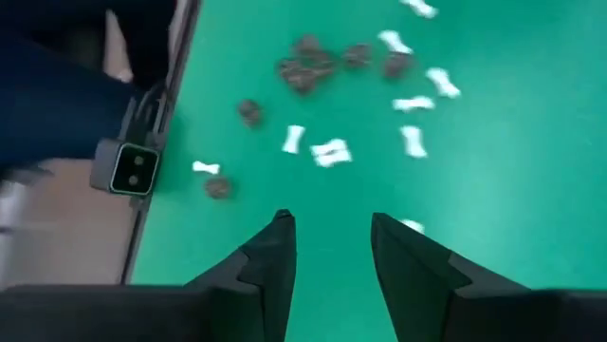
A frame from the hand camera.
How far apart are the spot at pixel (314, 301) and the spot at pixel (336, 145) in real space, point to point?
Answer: Approximately 13.1 centimeters
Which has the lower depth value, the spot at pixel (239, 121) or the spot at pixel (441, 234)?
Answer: The spot at pixel (441, 234)
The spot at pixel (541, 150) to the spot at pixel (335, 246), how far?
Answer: Approximately 17.1 centimeters
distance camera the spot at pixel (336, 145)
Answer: Approximately 26.4 centimeters
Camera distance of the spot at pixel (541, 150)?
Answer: Approximately 22.5 centimeters
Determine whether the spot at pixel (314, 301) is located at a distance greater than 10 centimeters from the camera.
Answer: Yes
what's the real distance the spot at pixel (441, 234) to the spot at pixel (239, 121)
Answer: Approximately 20.0 centimeters
